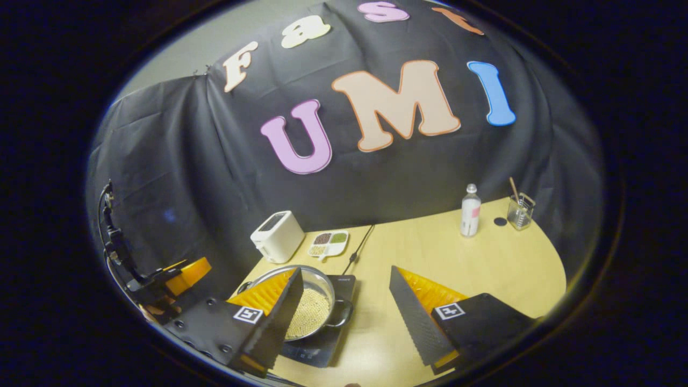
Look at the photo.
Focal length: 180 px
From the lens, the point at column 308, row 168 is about 0.65 m away.
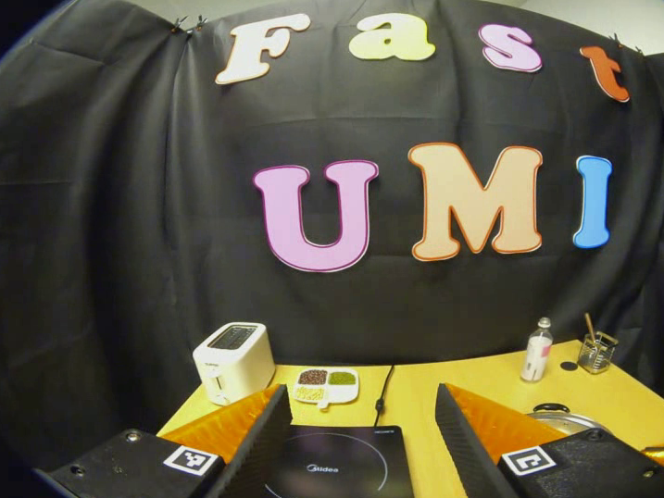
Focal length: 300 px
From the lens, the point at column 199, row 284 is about 0.80 m away.
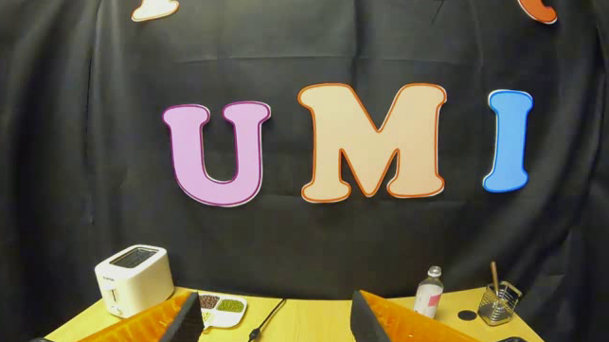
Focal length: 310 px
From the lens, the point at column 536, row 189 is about 0.65 m away.
